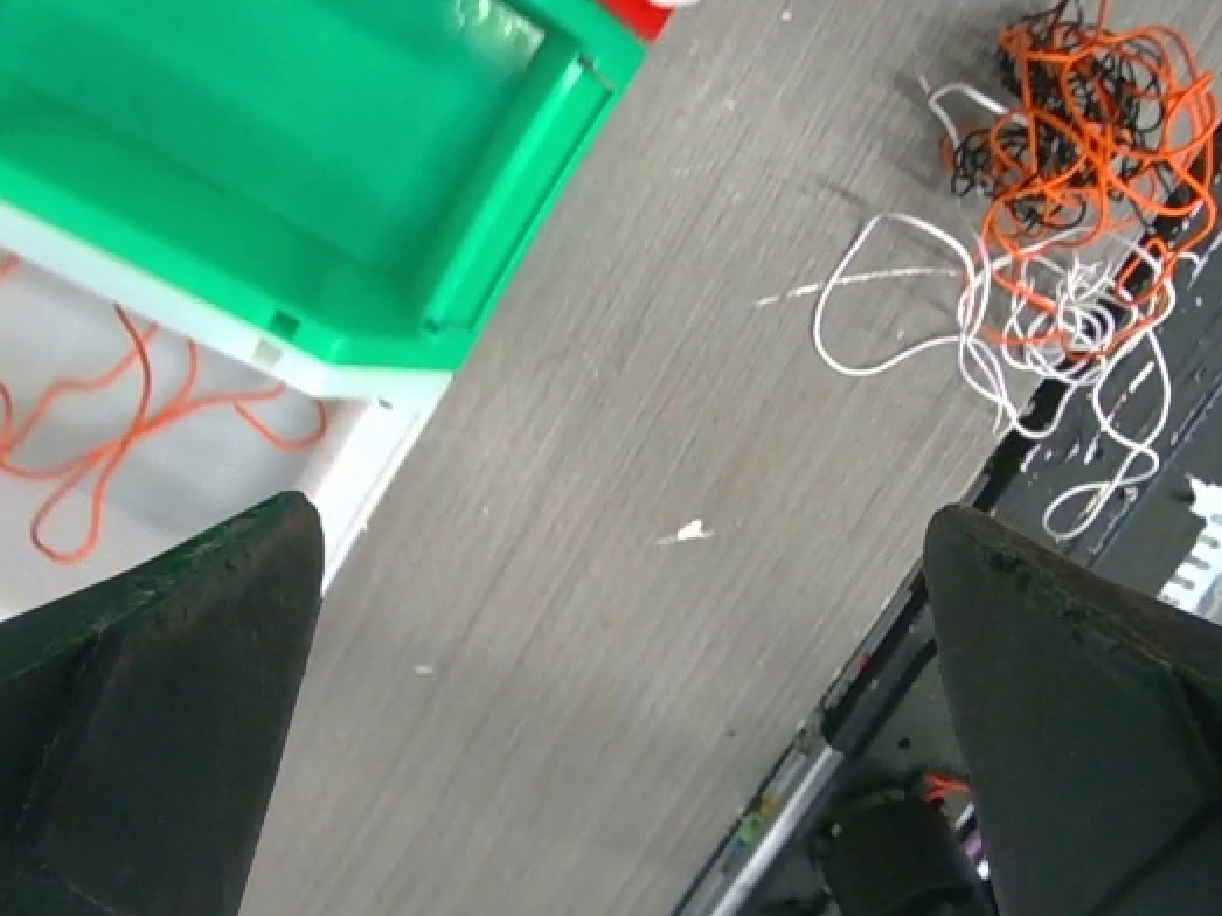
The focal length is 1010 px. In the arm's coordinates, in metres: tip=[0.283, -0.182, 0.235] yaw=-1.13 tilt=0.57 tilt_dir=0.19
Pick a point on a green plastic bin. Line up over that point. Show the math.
Green plastic bin: pixel (178, 19)
Spot straight below the gripper: (532, 260)
Gap right in the image ≈ -0.106 m
Gap up in the image ≈ 0.073 m
Image right, in the arm's axes = (cos(yaw), sin(yaw)) = (cos(-1.13), sin(-1.13)) = (0.427, -0.904)
Image up, in the arm's axes = (-sin(yaw), cos(yaw)) = (0.904, 0.427)
Move = gap right * image right + gap up * image up = -0.106 * (0.427, -0.904) + 0.073 * (0.904, 0.427) = (0.021, 0.127) m
Target = tip + move = (0.283, -0.182) + (0.021, 0.127) = (0.304, -0.055) m
Length of the move = sqrt(0.021^2 + 0.127^2) = 0.129 m
Lined up before moving (within 0.02 m)? 0.129 >= 0.02, so no
